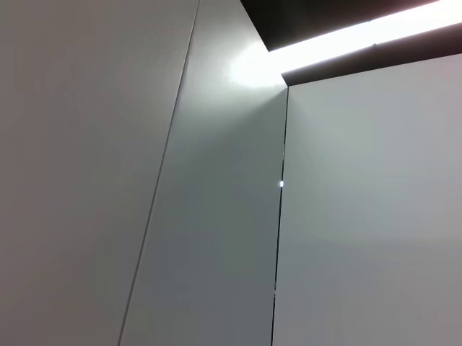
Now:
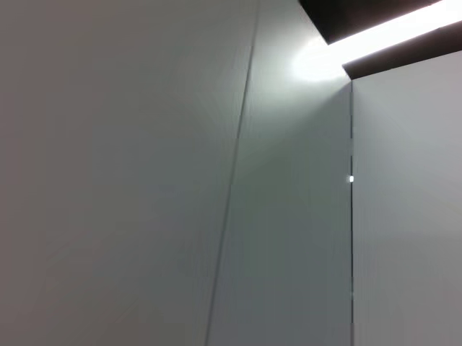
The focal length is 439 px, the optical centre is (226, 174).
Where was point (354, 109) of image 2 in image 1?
[290, 115]
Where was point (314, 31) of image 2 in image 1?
[255, 35]
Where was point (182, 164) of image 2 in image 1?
[106, 159]
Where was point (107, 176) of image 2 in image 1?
[16, 167]
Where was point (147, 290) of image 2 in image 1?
[55, 292]
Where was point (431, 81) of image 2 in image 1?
[361, 94]
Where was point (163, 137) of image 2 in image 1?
[85, 129]
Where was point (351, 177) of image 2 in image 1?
[282, 182]
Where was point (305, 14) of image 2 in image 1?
[248, 18]
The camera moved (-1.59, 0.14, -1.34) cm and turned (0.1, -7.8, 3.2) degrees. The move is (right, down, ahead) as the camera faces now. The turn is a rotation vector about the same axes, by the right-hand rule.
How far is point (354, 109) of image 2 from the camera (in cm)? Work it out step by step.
Same point in image 1: (290, 115)
Lens distortion: small
Corrected for the turn = (290, 115) rotated by (-0.1, 7.8, -3.2) degrees = (349, 109)
Parallax in x = 349 - 354 = -5 px, too small to triangulate
Estimated depth ≈ 106.0 cm
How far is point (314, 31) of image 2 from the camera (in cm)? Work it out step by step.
Same point in image 1: (255, 35)
Lens distortion: small
Corrected for the turn = (255, 35) rotated by (-0.1, 7.8, -3.2) degrees = (308, 30)
Parallax in x = 308 - 314 = -6 px, too small to triangulate
Estimated depth ≈ 95.2 cm
